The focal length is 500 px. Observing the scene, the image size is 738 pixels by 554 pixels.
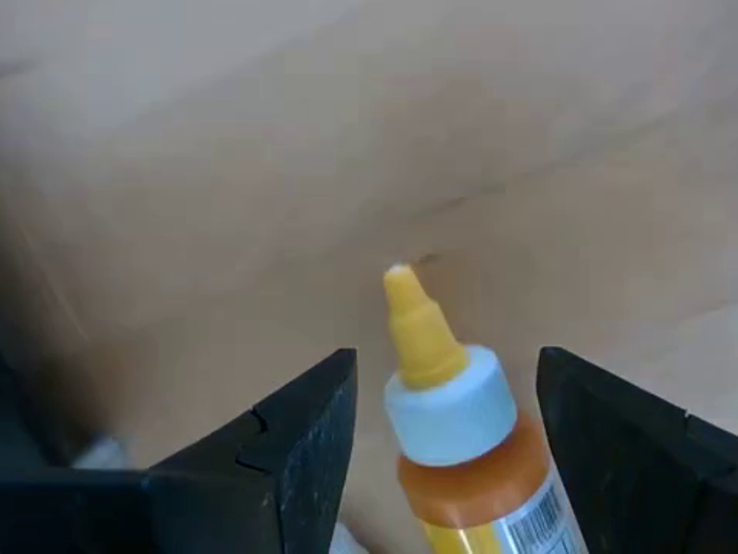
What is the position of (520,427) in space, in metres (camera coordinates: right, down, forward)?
(0.033, 0.032, 0.105)

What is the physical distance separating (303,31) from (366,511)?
0.427 feet

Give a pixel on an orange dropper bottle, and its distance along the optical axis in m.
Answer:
(468,463), 0.099 m

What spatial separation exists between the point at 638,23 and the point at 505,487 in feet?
0.339

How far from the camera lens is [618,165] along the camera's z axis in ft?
0.379

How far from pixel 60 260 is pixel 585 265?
0.136 meters

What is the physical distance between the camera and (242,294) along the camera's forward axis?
132 mm

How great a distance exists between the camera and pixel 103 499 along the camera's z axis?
36 millimetres

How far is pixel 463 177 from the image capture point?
0.392ft

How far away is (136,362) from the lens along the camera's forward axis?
0.140 meters

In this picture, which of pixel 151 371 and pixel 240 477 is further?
pixel 151 371

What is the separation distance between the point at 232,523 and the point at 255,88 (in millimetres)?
99

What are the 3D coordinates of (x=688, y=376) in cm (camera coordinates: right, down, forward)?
(8.4, 2.6, 12.7)

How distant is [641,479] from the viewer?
6.4 cm

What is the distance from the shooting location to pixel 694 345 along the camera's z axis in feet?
0.408

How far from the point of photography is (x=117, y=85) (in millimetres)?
121

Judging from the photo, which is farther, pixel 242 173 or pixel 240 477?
pixel 242 173
